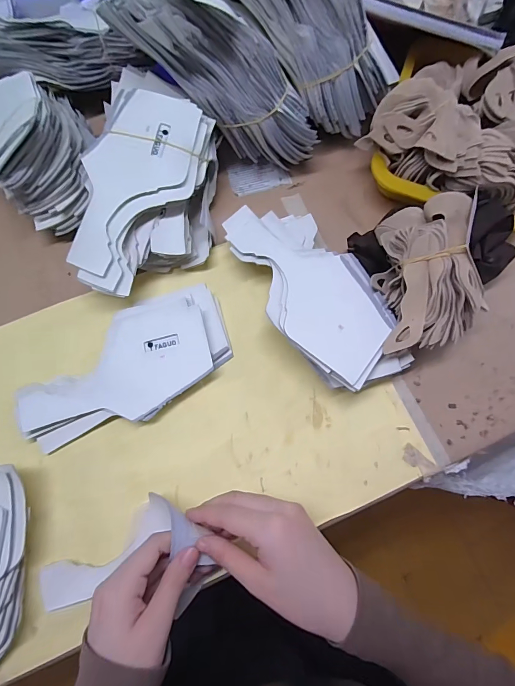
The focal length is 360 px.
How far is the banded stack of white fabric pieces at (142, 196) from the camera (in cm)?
39.0
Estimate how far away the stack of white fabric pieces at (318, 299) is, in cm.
37.8
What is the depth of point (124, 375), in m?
0.36
